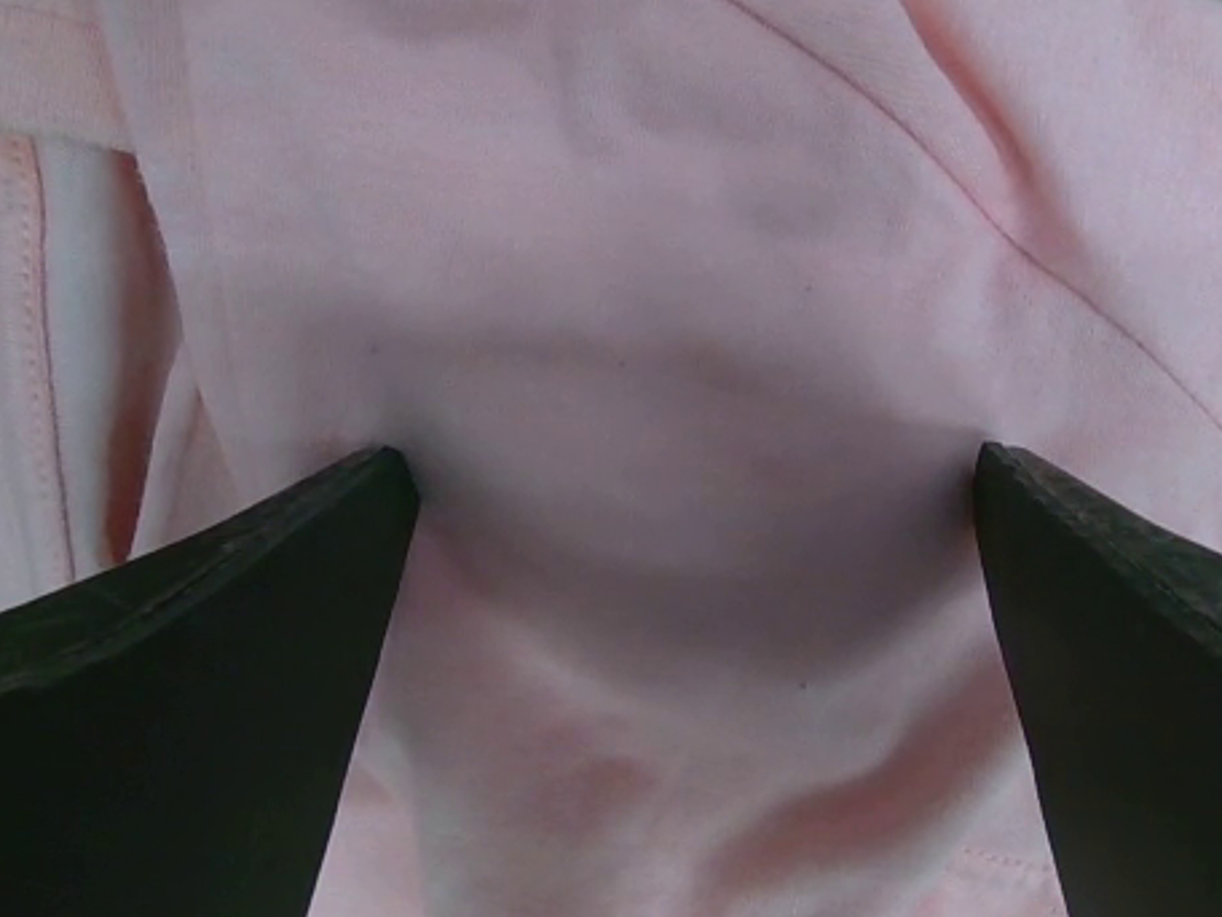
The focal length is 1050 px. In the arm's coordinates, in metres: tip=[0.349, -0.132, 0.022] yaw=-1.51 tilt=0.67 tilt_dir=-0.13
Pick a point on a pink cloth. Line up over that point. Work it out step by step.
Pink cloth: pixel (411, 71)
Spot straight below the gripper: (689, 466)
Gap right in the picture: about -0.035 m
Gap up in the picture: about 0.054 m
Picture right, in the arm's axes = (cos(yaw), sin(yaw)) = (cos(-1.51), sin(-1.51)) = (0.061, -0.998)
Picture up, in the arm's axes = (-sin(yaw), cos(yaw)) = (0.998, 0.061)
Move = gap right * picture right + gap up * picture up = -0.035 * (0.061, -0.998) + 0.054 * (0.998, 0.061) = (0.052, 0.038) m
Goal = tip + move = (0.349, -0.132) + (0.052, 0.038) = (0.401, -0.094) m
Distance to move = sqrt(0.052^2 + 0.038^2) = 0.064 m
Lined up already (within 0.02 m)? 0.064 >= 0.02, so no
